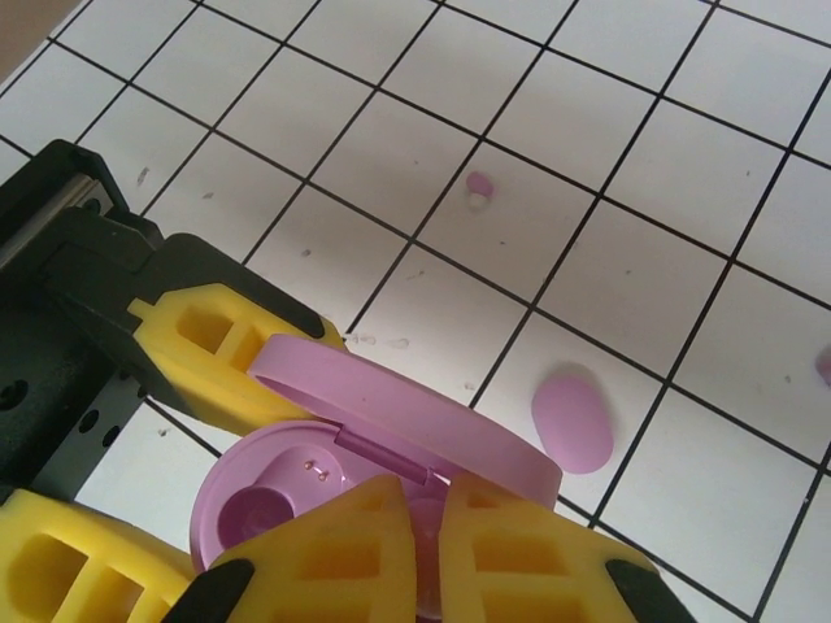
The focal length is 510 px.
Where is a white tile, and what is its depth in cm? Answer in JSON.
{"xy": [708, 496], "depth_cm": 31.0}
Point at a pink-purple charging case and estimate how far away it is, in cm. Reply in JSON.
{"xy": [387, 425], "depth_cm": 7.8}
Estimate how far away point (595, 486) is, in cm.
31.8
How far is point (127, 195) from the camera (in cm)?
41.4
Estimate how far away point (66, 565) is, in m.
0.089
